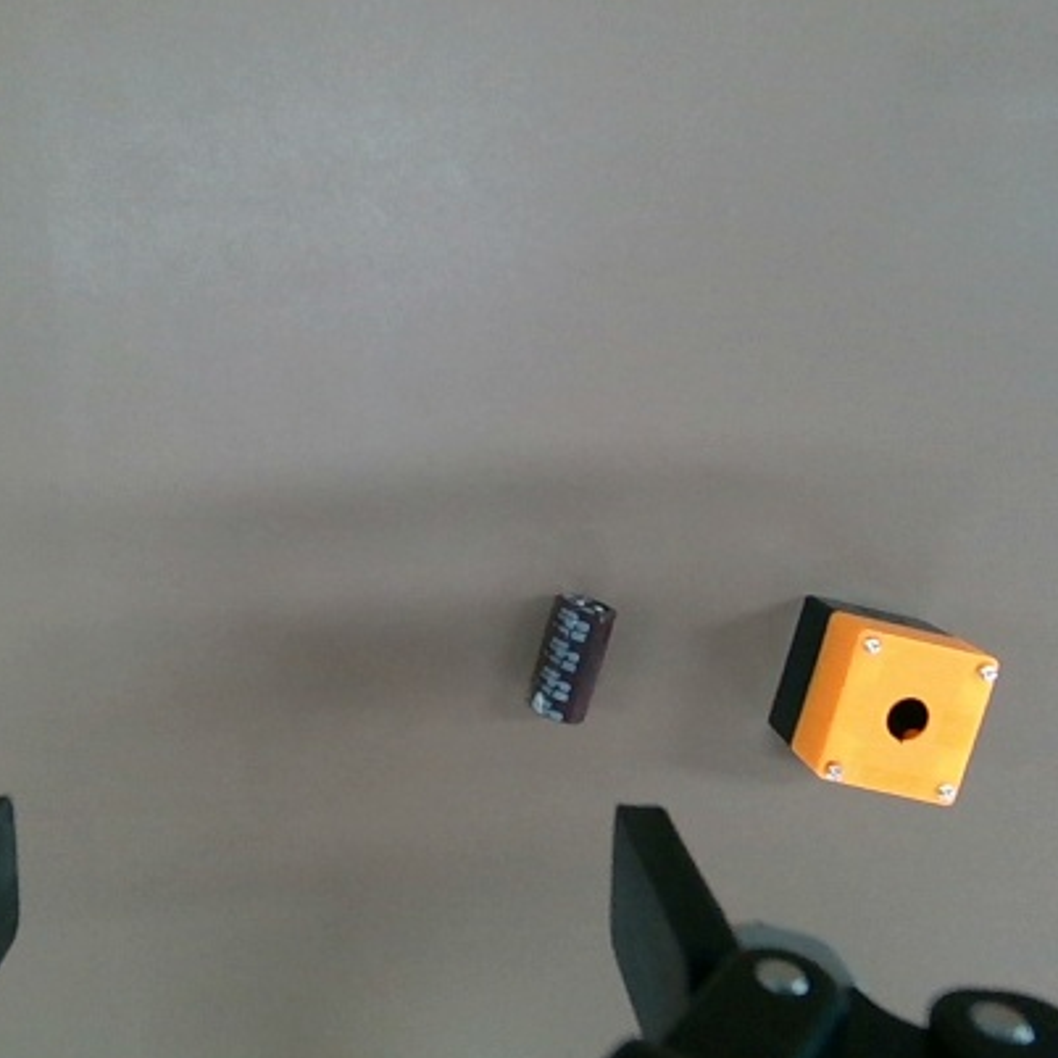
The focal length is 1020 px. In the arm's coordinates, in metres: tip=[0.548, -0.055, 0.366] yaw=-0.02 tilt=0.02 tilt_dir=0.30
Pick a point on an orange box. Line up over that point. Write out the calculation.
Orange box: at (885, 693)
Spot straight below the gripper: (352, 496)
Offset right in the image ≈ 0.253 m
Offset up in the image ≈ -0.089 m
Image right, in the arm's axes = (cos(yaw), sin(yaw)) = (cos(-0.02), sin(-0.02)) = (1.000, -0.020)
Image up, in the arm's axes = (-sin(yaw), cos(yaw)) = (0.020, 1.000)
Move = offset right × image right + offset up × image up = 0.253 × (1.000, -0.020) + (-0.089) × (0.020, 1.000) = (0.251, -0.094) m
New position = tip + move = (0.548, -0.055) + (0.251, -0.094) = (0.799, -0.149) m
Length of the move = √(0.251² + (-0.094)²) = 0.268 m
Lined up already (within 0.02 m)? 0.268 ≥ 0.02, so no
